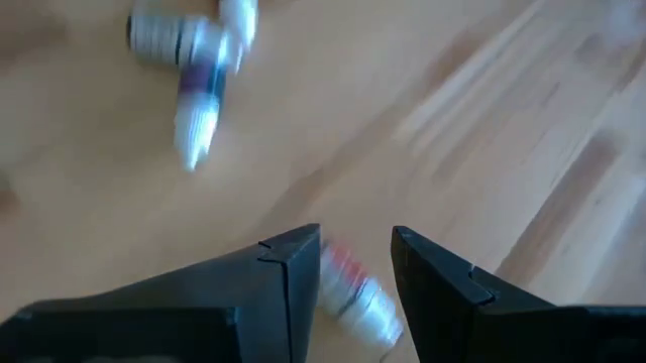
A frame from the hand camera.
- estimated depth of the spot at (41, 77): 0.144 metres.
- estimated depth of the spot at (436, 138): 0.181 metres.
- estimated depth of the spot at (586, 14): 0.245 metres.
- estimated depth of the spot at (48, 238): 0.127 metres.
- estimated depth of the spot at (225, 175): 0.149 metres.
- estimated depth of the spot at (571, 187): 0.193 metres.
